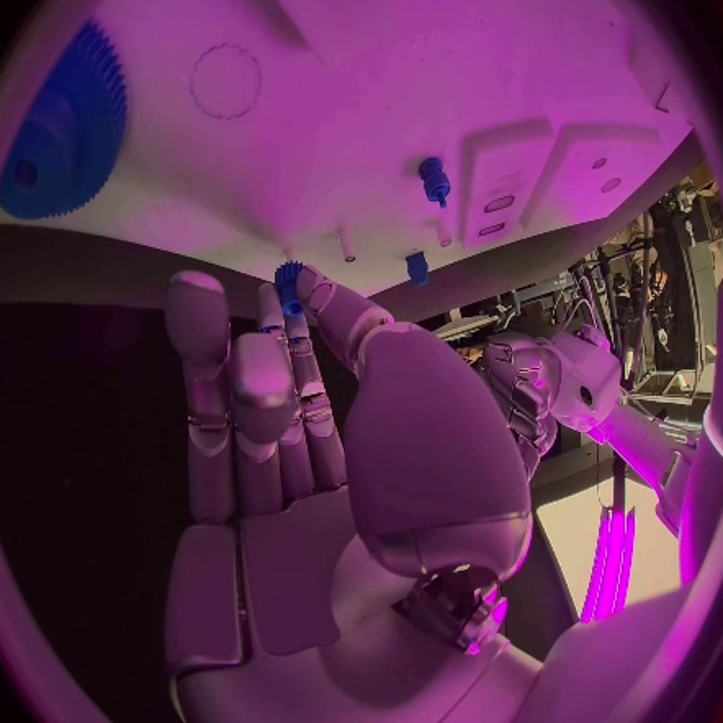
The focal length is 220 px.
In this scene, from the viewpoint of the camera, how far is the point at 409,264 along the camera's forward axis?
0.668ft

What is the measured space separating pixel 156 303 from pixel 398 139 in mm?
209

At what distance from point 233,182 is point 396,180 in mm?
85

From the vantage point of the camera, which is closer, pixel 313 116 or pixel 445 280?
pixel 313 116

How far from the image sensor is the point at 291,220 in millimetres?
115

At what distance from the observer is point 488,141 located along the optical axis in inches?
3.15

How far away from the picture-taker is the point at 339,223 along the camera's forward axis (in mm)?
132

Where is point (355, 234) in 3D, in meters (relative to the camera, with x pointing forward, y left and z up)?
(0.149, 0.004, 0.073)

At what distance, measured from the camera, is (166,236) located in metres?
0.081

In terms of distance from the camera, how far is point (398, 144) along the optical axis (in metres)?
0.084

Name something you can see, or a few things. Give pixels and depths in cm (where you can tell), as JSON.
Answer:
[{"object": "large blue gear", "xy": [56, 125]}, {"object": "blue peg", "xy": [435, 180], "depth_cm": 9.7}, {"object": "small blue gear", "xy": [288, 278]}]

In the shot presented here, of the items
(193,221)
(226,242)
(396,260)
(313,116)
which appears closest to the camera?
(313,116)

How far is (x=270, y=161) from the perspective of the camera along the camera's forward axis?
74 mm

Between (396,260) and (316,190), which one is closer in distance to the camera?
(316,190)

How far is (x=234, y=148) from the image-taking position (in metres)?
0.061

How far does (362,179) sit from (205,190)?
77mm

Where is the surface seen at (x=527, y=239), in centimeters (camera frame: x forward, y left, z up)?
(20.8, -20.1, 11.7)

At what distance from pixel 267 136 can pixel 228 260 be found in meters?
0.084
